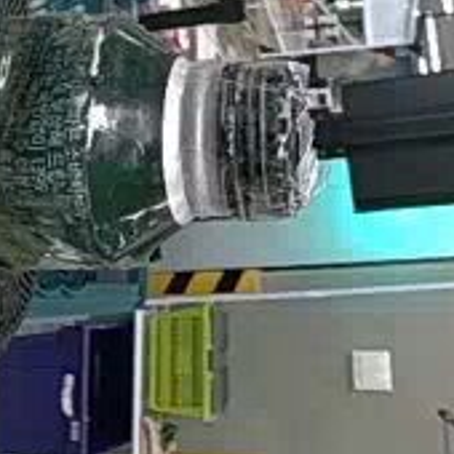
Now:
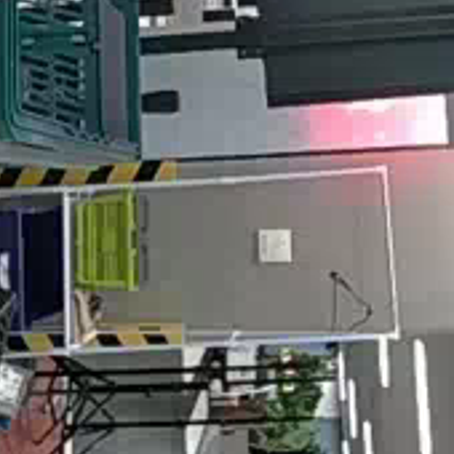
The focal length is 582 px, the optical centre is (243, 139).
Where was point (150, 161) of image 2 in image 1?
[232, 270]
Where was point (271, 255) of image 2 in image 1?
[367, 381]
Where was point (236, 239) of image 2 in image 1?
[326, 362]
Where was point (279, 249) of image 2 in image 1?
[376, 375]
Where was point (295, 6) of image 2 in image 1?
[384, 98]
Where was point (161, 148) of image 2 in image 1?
[244, 255]
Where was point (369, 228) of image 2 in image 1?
out of view
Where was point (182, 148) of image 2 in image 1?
[266, 255]
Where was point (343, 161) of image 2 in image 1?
[448, 271]
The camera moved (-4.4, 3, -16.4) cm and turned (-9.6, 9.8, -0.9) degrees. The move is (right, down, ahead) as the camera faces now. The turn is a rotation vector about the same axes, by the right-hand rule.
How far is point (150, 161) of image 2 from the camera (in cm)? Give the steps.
Match in image 1: (232, 270)
Lens distortion: small
Corrected for the turn = (232, 270) rotated by (9.6, -9.8, 0.9) degrees = (131, 171)
Shift in x = 131 - 150 = -19 px
Pixels from centre = 131 - 243 = -112 px
Depth = (focal length * move right - pixels from centre * move ahead) / shift = (582 * (-4.4) - (-112) * (-16.4)) / (-19) = (-2560.8 - 1836.8) / (-19) = -4397.6 / (-19) = 231.5 cm
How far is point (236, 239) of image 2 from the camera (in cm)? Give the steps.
Match in image 1: (326, 362)
Lens distortion: small
Corrected for the turn = (326, 362) rotated by (9.6, -9.8, 0.9) degrees = (222, 255)
Shift in y = 255 - 239 = 16 px
Pixels from centre = 255 - 139 = 116 px
Depth = (focal length * move down - pixels from centre * move ahead) / shift = (582 * 3 - 116 * (-16.4)) / 16 = (1746 - (-1902.4)) / 16 = 3648.4 / 16 = 228.0 cm
